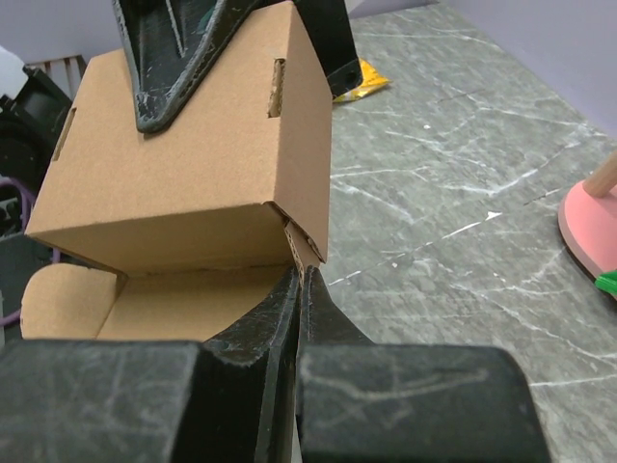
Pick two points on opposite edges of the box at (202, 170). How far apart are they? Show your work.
True size ~ 12.2 cm
Opposite edges: (50, 167), (329, 173)
Size in the image = sqrt((329 - 50)**2 + (173 - 167)**2) = 279 px
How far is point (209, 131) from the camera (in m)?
0.144
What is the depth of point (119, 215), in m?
0.140
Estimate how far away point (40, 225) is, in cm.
15.0
